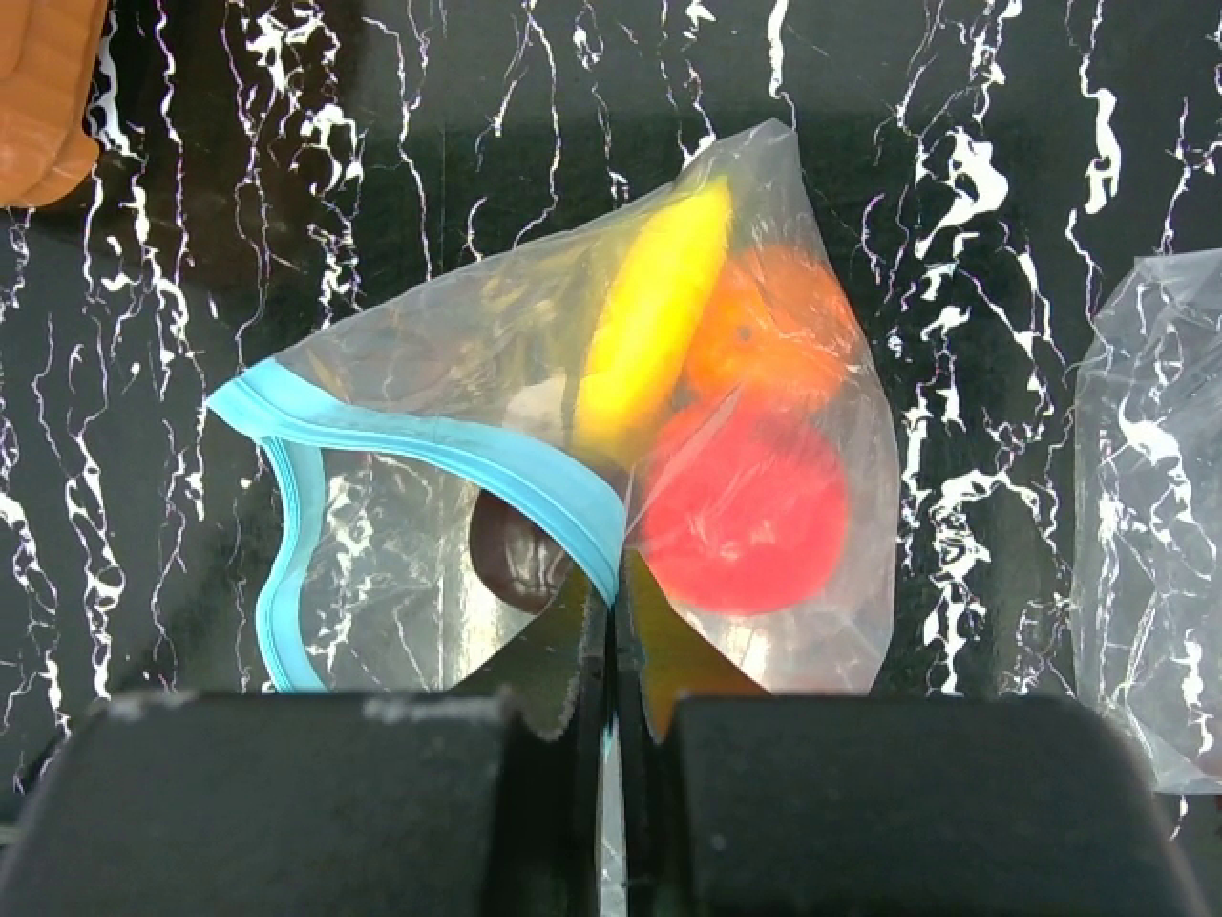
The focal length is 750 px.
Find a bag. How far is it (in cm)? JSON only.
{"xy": [1148, 583], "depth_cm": 33.4}
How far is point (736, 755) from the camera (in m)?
0.033
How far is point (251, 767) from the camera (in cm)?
3.2
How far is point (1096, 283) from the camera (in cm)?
32.9
